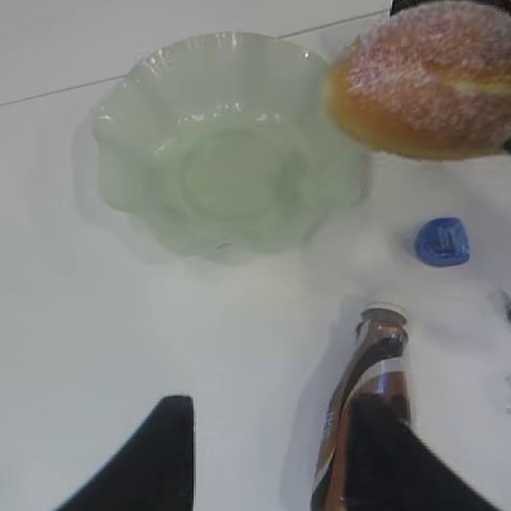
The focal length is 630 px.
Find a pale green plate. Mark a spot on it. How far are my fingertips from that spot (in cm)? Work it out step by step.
Where the fingertips would meet: at (270, 440), depth ~ 12.0 cm
Pale green plate: at (223, 151), depth ~ 56.1 cm
Ahead = object depth - fingertip depth = 56.1 - 12.0 = 44.1 cm
Right of the fingertips ~ -3.3 cm
Down from the fingertips ~ -13.9 cm
Total distance = sqrt(ahead**2 + right**2 + down**2) = sqrt(44.1**2 + (-3.3)**2 + (-13.9)**2) = 46.4 cm
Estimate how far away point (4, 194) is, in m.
0.55
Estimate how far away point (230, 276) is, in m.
0.51
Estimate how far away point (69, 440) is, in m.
0.46
